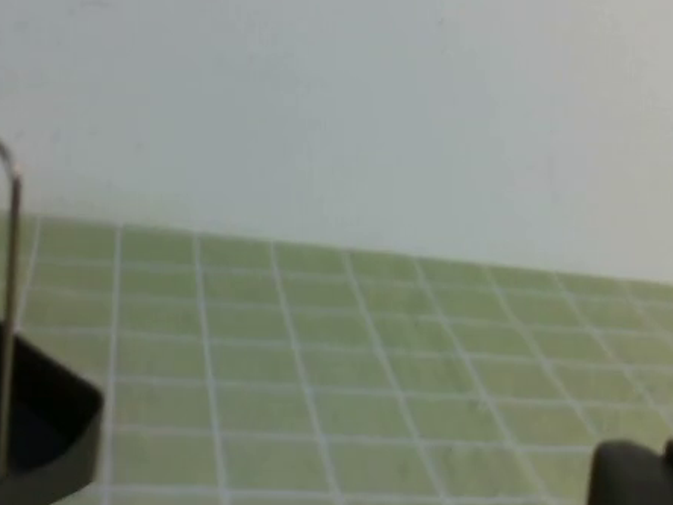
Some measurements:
Operator: I'm wondering how far the rack at pixel x=40, y=437 is from pixel x=429, y=378. I need it in millimeters. A rough figure will do.
Robot: 227 millimetres
Operator: i need the depth for the rack at pixel x=40, y=437
I need it in millimeters. A rough figure will do.
Robot: 421 millimetres
Operator: Work out how far pixel x=437, y=29 is from the camera's viewpoint. I need it in millimeters. A rough figure will do.
Robot: 598 millimetres
Operator: What distance separates pixel x=461, y=193 from the camera? I need it in millimeters. A rough figure will do.
Robot: 664 millimetres
Operator: Please compute the straight-line distance between pixel x=461, y=193 and pixel x=555, y=483. I need it in millimeters. A rough figure will do.
Robot: 246 millimetres
